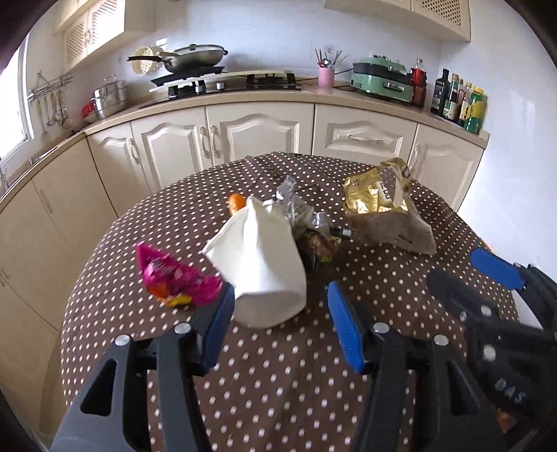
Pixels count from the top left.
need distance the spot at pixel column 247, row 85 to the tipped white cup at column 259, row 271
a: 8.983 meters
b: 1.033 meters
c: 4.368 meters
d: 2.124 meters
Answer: b: 1.033 meters
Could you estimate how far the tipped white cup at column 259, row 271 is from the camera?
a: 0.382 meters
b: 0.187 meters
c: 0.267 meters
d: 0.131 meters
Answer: d: 0.131 meters
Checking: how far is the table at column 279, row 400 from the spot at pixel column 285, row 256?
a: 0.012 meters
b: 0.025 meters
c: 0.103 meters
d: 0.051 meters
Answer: c: 0.103 meters
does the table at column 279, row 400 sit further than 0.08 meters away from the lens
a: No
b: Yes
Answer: b: Yes
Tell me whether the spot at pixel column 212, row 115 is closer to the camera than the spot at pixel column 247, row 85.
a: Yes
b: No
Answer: a: Yes
